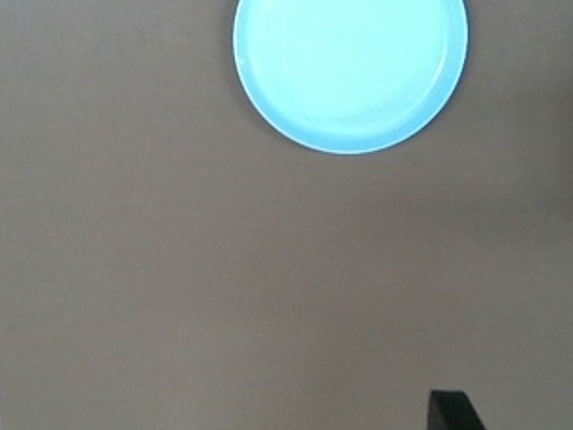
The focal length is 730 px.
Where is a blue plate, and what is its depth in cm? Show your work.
Location: (350, 17)
Edge pixels: (233, 36), (466, 36)
Size in the image = 466 - 233 = 233 px
Real size ~ 18.5 cm
Distance from the camera = focal length * real size / size in the image = 730 * 18.5 / 233 = 58.0 cm
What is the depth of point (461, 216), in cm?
62.2
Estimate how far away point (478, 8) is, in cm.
58.7
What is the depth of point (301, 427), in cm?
67.2
